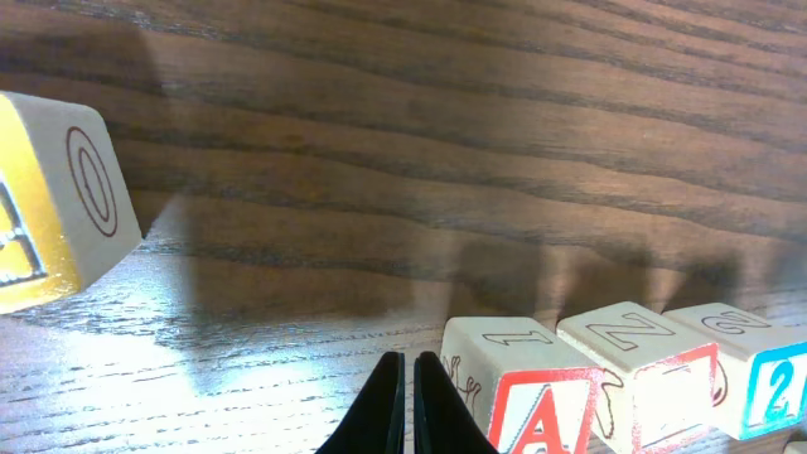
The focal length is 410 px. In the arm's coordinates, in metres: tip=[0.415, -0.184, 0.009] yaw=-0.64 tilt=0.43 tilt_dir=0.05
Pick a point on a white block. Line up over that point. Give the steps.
White block: pixel (763, 347)
Where the gripper would land: (381, 340)
Gap right in the picture ~ 0.107 m
Gap up in the picture ~ -0.004 m
Picture right, in the arm's axes = (cos(yaw), sin(yaw)) = (cos(-0.64), sin(-0.64)) = (0.802, -0.597)
Picture up, in the arm's axes = (-sin(yaw), cos(yaw)) = (0.597, 0.802)
Move = gap right * picture right + gap up * picture up = 0.107 * (0.802, -0.597) + (-0.004) * (0.597, 0.802) = (0.083, -0.067) m
New position = tip + move = (0.415, -0.184) + (0.083, -0.067) = (0.498, -0.251) m
Distance to move = sqrt(0.083**2 + (-0.067)**2) = 0.107 m
Lined up before the move (within 0.02 m)? 0.107 >= 0.02, so no
